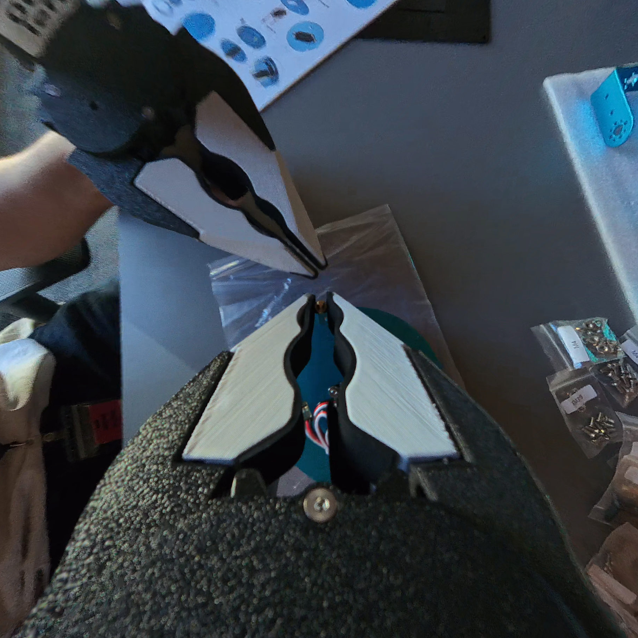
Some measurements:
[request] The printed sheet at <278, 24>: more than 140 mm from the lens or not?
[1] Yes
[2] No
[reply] 1
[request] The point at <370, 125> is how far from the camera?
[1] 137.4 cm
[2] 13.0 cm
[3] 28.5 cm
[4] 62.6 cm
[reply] 3
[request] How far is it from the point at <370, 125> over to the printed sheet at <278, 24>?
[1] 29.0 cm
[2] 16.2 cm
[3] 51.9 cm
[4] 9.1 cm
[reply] 2
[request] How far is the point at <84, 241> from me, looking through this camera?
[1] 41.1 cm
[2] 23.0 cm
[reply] 1
